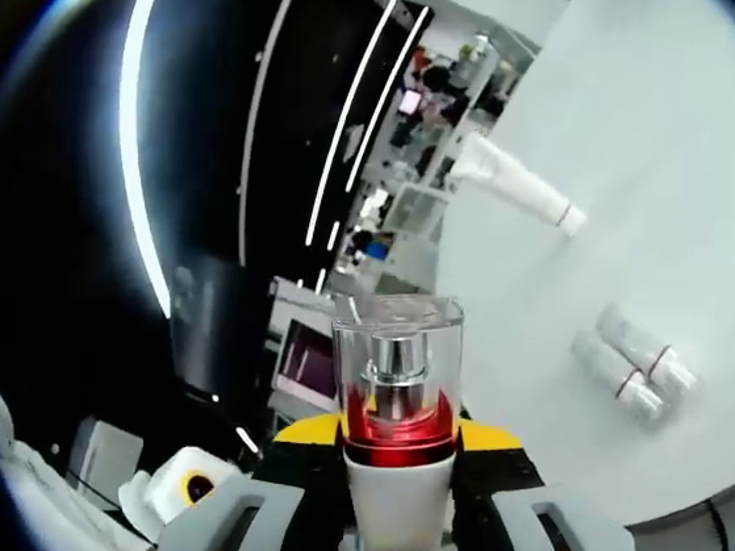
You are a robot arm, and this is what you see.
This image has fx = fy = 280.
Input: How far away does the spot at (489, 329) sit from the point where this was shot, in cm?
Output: 43.9cm
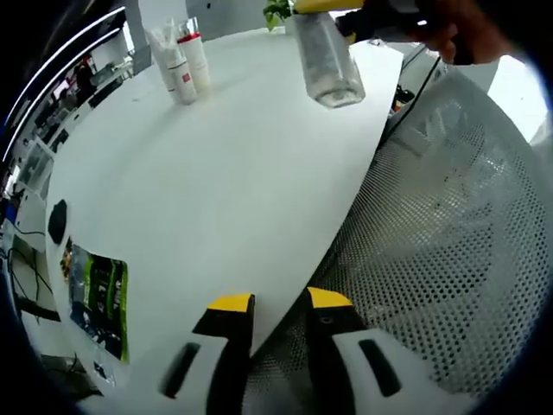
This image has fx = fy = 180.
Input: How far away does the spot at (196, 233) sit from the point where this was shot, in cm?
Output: 15.3cm
